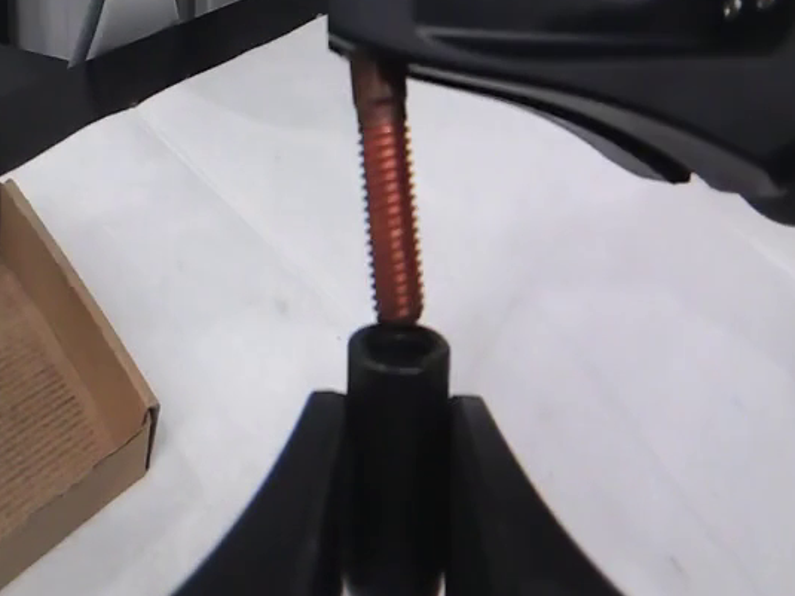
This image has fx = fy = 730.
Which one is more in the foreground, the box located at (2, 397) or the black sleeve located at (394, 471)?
The black sleeve.

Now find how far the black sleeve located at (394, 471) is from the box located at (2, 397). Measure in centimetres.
25.6 cm.

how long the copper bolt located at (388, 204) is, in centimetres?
3.8 cm.

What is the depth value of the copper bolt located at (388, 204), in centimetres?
10.6 cm.

